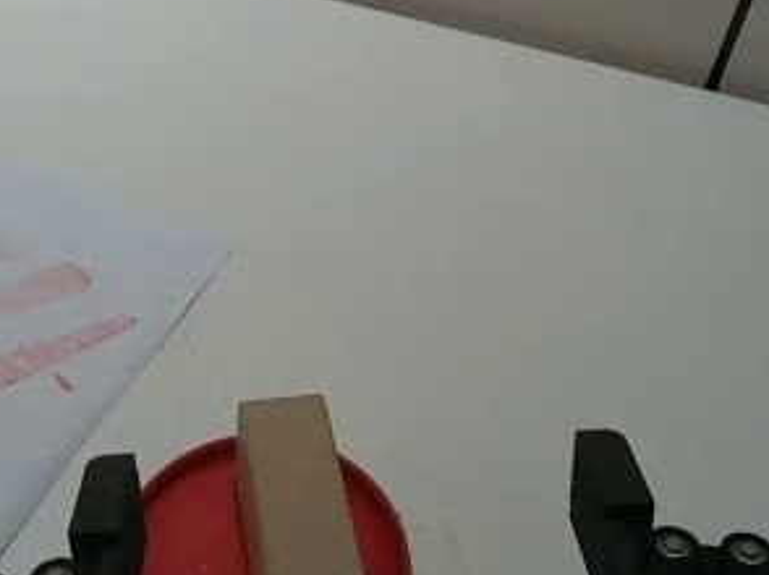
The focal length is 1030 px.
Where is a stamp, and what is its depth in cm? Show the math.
Location: (296, 531)
Endpoints: (250, 540), (351, 524)
Size in pixels = sqrt((351 - 250)**2 + (540 - 524)**2) = 102 px
Physical size ~ 1.8 cm
Distance from the camera = focal length * physical size / size in pixels = 1030 * 1.8 / 102 = 18.2 cm
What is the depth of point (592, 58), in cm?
41.4
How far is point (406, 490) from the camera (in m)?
0.247
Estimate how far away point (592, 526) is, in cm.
16.5
